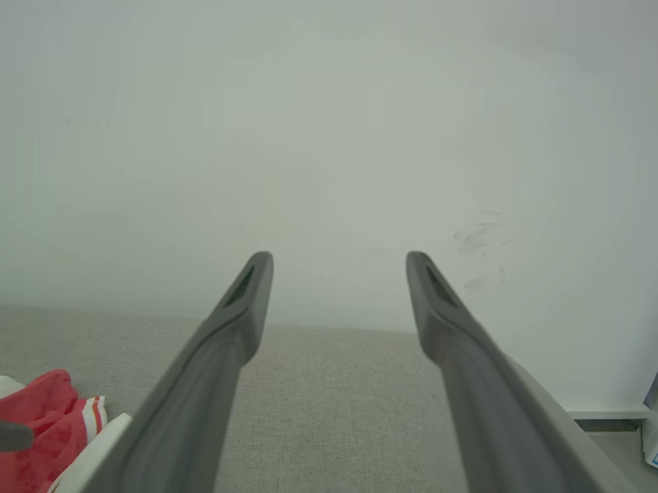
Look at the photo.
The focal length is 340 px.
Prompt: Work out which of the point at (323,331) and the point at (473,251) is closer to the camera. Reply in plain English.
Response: Of the two, the point at (323,331) and the point at (473,251), the one nearest the camera is the point at (323,331).

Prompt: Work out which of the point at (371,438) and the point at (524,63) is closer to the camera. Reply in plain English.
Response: Of the two, the point at (371,438) and the point at (524,63), the one nearest the camera is the point at (371,438).

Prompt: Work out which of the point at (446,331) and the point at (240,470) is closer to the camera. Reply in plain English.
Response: Of the two, the point at (446,331) and the point at (240,470), the one nearest the camera is the point at (446,331).

